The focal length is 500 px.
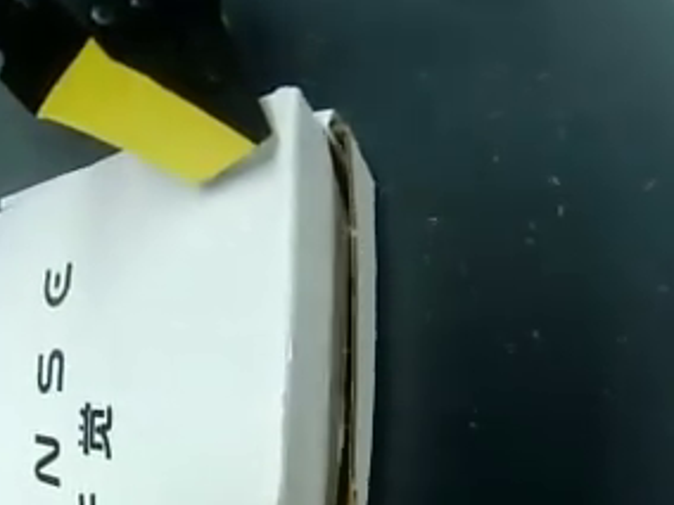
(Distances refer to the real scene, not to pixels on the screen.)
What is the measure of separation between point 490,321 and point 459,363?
1.6 cm

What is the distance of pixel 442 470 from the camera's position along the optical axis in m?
0.139

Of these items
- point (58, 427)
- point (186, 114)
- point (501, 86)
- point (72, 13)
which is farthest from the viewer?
point (501, 86)

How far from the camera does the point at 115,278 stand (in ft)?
0.420

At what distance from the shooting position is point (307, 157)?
0.411ft

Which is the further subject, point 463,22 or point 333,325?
point 463,22

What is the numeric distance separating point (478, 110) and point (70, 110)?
132 mm

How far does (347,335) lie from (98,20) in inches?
3.82

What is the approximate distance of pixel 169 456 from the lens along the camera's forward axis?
0.106 metres

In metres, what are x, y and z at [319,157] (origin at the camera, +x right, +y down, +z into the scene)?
(-0.004, -0.025, 0.131)

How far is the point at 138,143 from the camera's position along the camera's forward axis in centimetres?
10.1

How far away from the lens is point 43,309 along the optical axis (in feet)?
0.449

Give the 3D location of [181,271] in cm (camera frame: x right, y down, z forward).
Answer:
(-3.8, 0.4, 11.9)

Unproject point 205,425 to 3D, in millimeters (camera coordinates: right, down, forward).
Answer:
(-29, 39, 105)

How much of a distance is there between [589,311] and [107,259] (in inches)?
5.64

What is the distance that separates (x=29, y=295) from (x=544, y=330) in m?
0.164

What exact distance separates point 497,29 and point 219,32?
4.77 inches

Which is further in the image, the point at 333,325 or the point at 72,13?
the point at 333,325

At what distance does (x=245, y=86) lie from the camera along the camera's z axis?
0.355 ft

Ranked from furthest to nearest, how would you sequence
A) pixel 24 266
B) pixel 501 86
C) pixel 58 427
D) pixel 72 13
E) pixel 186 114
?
1. pixel 501 86
2. pixel 24 266
3. pixel 58 427
4. pixel 186 114
5. pixel 72 13

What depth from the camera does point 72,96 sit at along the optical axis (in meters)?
0.085

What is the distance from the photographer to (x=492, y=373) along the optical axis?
0.144 m

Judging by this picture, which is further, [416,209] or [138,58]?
[416,209]
